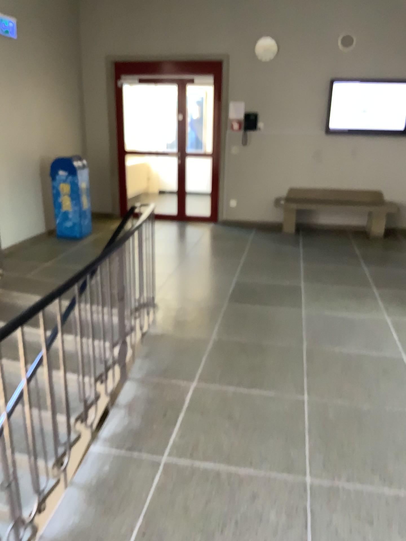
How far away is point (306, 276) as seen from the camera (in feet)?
15.6

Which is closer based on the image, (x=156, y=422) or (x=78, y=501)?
(x=78, y=501)

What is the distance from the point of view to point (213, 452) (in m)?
2.28

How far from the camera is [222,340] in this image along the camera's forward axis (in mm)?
3467

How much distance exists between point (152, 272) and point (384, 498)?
239 cm

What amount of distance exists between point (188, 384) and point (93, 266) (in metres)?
1.02

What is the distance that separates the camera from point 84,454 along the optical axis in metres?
2.25

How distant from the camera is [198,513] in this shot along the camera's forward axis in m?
1.93

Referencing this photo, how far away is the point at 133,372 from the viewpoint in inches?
118

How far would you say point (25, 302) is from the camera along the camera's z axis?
417cm

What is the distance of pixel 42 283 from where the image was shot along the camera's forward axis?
447 cm

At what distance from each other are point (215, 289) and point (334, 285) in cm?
119

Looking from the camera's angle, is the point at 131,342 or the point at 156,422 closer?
the point at 156,422

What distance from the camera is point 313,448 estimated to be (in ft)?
7.60

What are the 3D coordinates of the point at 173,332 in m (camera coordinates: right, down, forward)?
(-0.23, 0.53, 3.62)

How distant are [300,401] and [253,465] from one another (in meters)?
0.62

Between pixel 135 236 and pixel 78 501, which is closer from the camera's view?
pixel 78 501

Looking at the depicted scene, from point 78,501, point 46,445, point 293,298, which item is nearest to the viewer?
point 78,501

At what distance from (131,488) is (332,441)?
1047 millimetres

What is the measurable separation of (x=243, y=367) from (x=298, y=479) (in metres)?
1.02

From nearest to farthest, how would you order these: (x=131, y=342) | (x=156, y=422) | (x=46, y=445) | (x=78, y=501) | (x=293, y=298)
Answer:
1. (x=78, y=501)
2. (x=156, y=422)
3. (x=46, y=445)
4. (x=131, y=342)
5. (x=293, y=298)

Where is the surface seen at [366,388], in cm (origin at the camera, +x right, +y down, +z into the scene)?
(102, 77, 283)

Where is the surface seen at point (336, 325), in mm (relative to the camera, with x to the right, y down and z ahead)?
(1093, 497, 3721)
